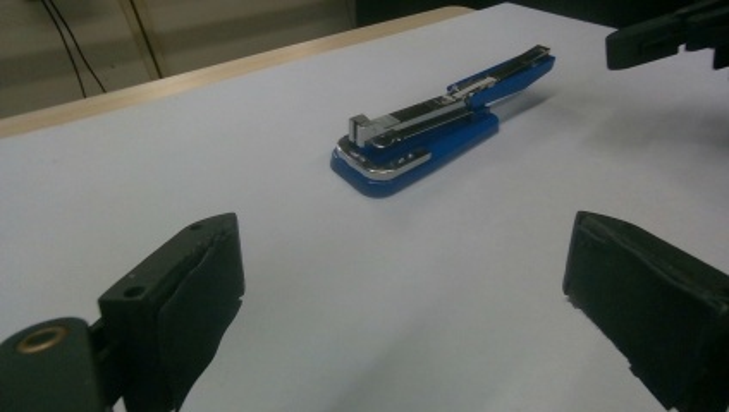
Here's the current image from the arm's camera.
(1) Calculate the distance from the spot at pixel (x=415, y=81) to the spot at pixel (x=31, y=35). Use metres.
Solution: approx 1.226 metres
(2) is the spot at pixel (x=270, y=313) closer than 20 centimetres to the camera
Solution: Yes.
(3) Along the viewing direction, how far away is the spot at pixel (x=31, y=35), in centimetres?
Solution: The depth is 102.6 centimetres.
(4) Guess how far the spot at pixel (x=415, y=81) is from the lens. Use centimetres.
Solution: Estimated at 36.1 centimetres.
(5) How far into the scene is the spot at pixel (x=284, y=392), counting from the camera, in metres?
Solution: Its depth is about 0.147 metres.
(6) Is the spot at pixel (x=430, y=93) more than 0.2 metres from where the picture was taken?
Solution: Yes.
